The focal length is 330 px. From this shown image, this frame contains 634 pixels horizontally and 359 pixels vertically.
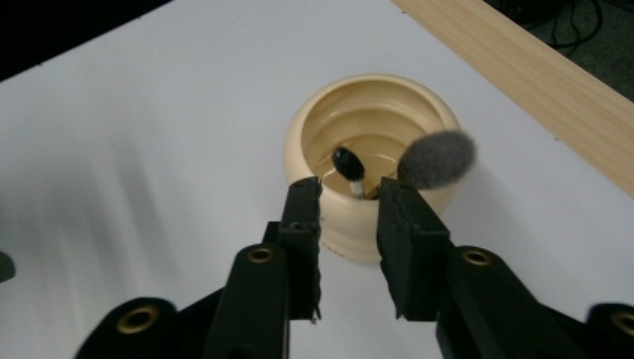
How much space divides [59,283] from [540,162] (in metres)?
0.412

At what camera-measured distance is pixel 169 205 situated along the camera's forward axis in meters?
0.288

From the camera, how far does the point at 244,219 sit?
10.75 inches

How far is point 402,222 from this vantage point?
0.081 meters

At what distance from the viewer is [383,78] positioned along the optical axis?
194 mm

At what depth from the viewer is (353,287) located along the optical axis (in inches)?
9.34

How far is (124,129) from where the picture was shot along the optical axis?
1.093ft

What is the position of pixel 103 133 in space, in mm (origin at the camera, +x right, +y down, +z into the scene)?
(-220, -47, 334)

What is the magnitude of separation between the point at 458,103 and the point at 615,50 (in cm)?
131.0

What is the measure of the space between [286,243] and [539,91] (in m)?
0.346

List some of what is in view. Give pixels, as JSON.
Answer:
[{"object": "dark-tipped stick", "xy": [350, 171]}]

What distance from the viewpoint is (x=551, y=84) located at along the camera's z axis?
32.0 centimetres

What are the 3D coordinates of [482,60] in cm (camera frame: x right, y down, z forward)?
(17.5, -12.5, 34.1)

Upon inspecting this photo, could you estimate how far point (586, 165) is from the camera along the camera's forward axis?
0.849 ft

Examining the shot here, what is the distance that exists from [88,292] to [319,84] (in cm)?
27.3

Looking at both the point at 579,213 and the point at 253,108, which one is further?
the point at 253,108

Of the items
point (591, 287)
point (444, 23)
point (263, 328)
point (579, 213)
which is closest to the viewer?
point (263, 328)

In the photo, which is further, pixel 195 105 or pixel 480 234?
pixel 195 105
